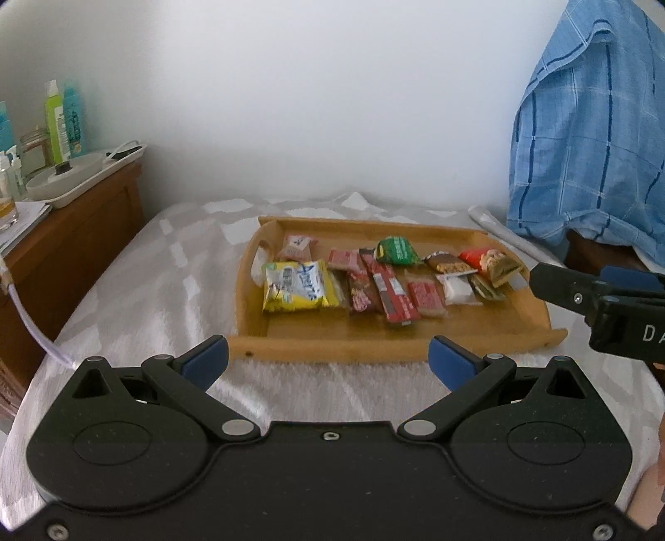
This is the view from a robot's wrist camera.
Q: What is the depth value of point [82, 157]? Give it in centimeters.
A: 42.1
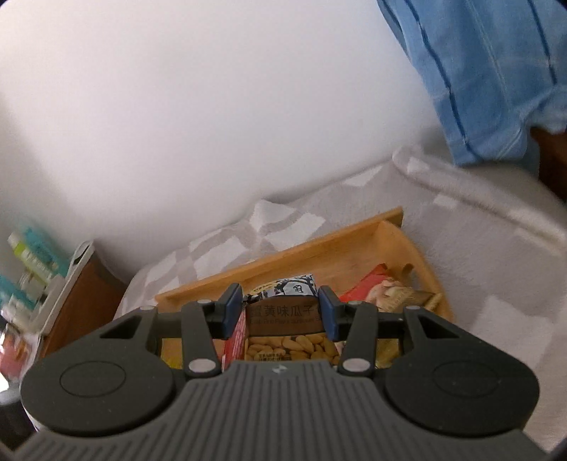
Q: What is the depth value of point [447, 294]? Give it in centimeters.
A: 20.1
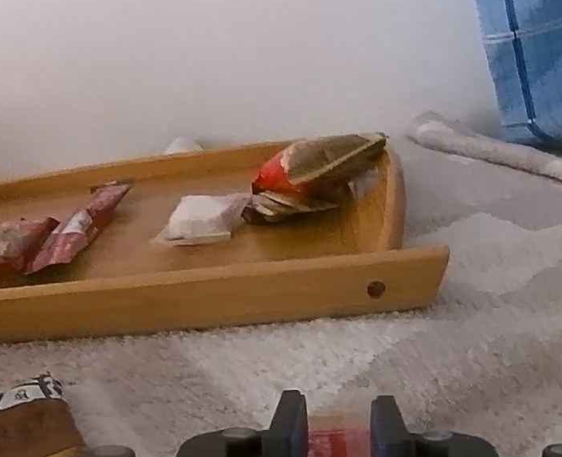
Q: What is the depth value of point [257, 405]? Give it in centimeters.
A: 20.5
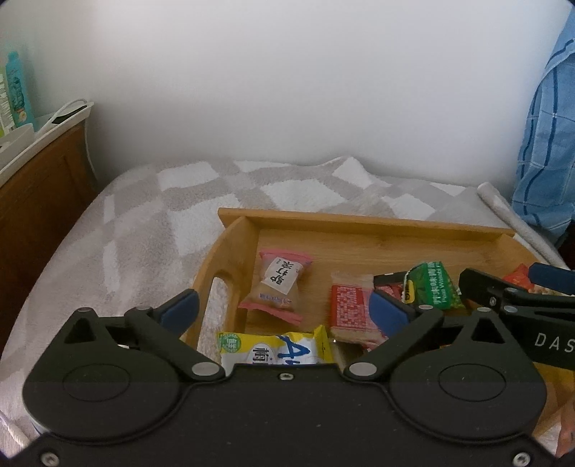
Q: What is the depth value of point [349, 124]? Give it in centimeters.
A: 39.9
